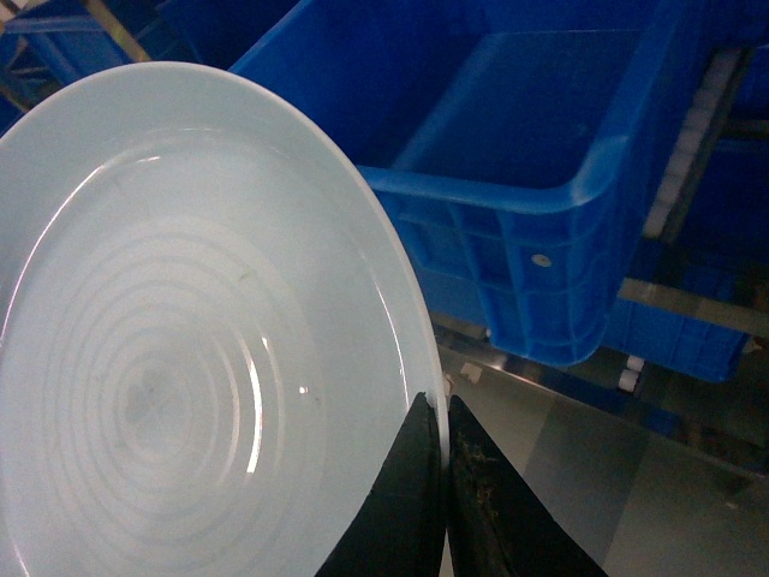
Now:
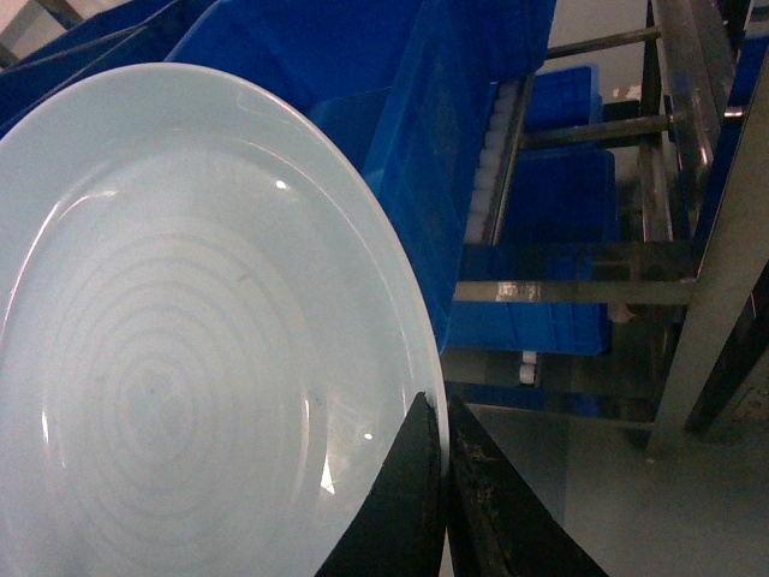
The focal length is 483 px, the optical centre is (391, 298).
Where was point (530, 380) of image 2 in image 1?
[630, 388]
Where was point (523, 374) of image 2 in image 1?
[623, 379]
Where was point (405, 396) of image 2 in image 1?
moved
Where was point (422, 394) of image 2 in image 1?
on the gripper
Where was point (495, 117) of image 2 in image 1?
[702, 92]
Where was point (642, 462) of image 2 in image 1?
[719, 504]
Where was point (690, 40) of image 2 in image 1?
out of view
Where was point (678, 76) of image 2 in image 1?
out of view
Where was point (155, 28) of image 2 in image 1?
out of view
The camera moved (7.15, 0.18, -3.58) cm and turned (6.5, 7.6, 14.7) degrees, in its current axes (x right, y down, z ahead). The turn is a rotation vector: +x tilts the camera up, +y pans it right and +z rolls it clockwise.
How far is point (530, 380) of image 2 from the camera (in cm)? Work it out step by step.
Same point in image 1: (630, 388)
Lens distortion: small
With the camera's turn undone = (630, 388) rotated by (-6.5, -7.6, -14.7) degrees = (580, 385)
Parallax in x = 580 - 530 = 50 px
Pixels from centre = 580 - 391 = 189 px
Depth = (focal length · move right - pixels from centre · move ahead) / parallax = (483 · 7.15 - 189 · (-3.58)) / 50 = (3453.45 - (-676.62)) / 50 = 4130.07 / 50 = 82.6 cm
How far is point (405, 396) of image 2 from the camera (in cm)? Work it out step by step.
Same point in image 1: it moved, so can't triangulate
Depth ≈ 9.9 cm
